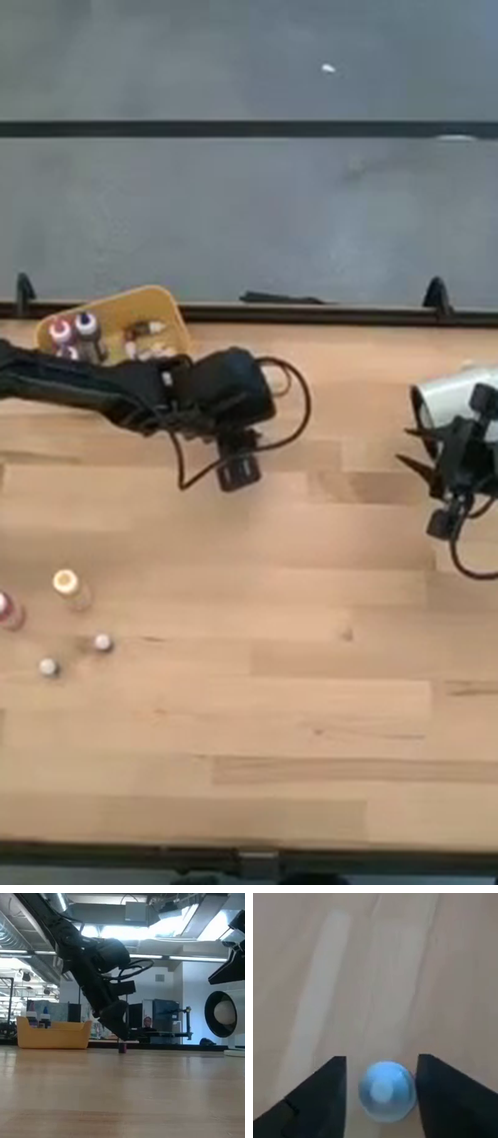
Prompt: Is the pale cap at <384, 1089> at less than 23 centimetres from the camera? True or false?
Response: true

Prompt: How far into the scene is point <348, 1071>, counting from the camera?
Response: roughly 13.9 centimetres

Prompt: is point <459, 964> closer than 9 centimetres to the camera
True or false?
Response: false

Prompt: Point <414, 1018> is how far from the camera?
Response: roughly 14.2 centimetres

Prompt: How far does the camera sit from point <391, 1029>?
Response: roughly 14.2 centimetres

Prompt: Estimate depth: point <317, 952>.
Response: roughly 15.3 centimetres

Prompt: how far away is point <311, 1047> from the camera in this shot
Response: roughly 14.3 centimetres

